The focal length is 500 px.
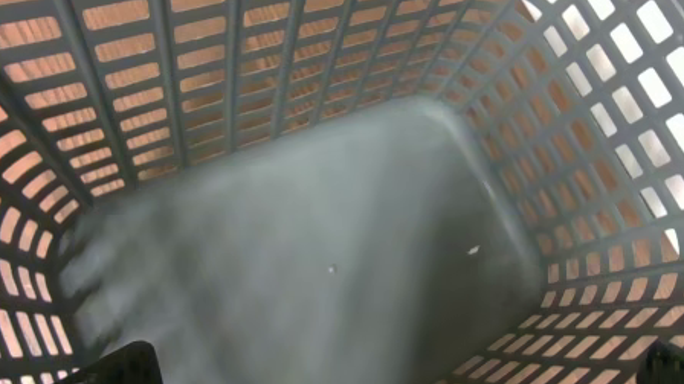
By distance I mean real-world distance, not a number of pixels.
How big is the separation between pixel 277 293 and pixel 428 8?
23.7cm

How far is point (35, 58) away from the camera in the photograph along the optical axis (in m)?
0.230

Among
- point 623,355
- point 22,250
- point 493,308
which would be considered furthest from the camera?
point 493,308

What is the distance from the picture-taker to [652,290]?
31.6cm

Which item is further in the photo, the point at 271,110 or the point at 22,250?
the point at 271,110

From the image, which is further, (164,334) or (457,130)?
(457,130)

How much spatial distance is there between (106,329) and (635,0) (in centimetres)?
40.9

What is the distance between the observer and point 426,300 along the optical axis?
40.9 centimetres

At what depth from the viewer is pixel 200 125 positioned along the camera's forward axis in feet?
1.123

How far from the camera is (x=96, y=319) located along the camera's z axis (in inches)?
13.95

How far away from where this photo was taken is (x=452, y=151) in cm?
46.2

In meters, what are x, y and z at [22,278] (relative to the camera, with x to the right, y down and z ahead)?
(-0.189, 0.052, 0.315)

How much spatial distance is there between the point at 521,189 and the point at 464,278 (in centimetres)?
9.5

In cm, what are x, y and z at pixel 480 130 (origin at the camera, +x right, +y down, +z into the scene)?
(13.0, -5.8, 45.3)

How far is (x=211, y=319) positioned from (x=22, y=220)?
0.134m

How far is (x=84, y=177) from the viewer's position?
337 millimetres

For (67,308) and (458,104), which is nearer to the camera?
(67,308)

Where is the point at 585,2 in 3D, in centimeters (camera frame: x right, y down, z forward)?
(16.5, -12.9, 31.8)

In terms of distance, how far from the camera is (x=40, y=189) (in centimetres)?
31.7

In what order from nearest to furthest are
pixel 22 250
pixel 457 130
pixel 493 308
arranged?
pixel 22 250 → pixel 493 308 → pixel 457 130

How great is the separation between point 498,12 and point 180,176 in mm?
271

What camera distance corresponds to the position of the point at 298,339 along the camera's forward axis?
0.379 m
